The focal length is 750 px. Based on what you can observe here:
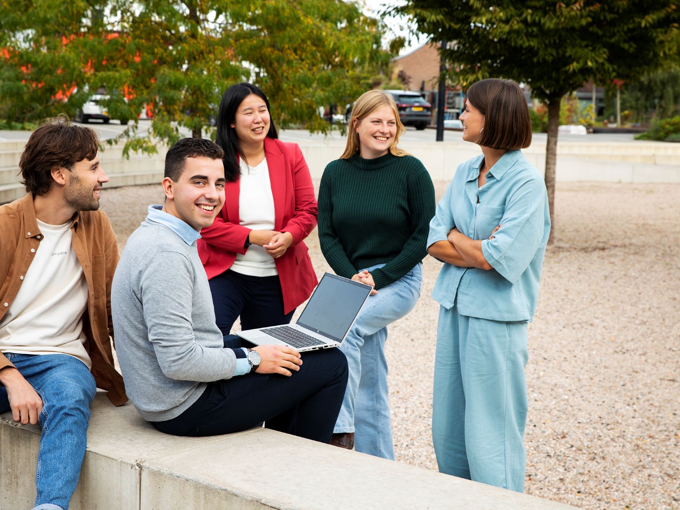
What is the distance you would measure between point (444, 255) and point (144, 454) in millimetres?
1476

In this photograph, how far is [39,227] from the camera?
3.01m

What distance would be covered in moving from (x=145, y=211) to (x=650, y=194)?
12.4m

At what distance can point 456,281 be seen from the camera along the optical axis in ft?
10.6

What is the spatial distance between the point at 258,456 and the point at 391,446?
1228 millimetres

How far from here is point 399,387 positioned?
5.49 meters

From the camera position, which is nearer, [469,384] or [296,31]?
[469,384]

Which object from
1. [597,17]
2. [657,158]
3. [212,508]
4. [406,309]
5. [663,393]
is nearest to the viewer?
[212,508]

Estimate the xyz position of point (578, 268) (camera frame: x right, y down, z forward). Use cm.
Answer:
(308, 18, 973)

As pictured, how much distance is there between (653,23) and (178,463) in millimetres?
8731

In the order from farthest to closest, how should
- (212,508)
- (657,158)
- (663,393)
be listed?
(657,158), (663,393), (212,508)

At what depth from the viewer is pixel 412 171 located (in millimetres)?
3714

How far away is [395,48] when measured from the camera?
11.0 metres

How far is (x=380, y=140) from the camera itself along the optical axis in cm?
368

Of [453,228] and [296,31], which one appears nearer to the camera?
[453,228]

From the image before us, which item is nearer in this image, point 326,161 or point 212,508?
point 212,508

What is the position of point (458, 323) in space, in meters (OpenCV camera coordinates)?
(0.51, 0.30, 3.27)

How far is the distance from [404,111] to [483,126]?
3414 centimetres

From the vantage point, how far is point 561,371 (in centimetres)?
588

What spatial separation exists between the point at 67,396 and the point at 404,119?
116 feet

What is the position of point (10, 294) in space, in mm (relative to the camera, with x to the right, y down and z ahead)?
(-1294, 157, 2918)

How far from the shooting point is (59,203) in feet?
9.93

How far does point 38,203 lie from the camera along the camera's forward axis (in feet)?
9.90
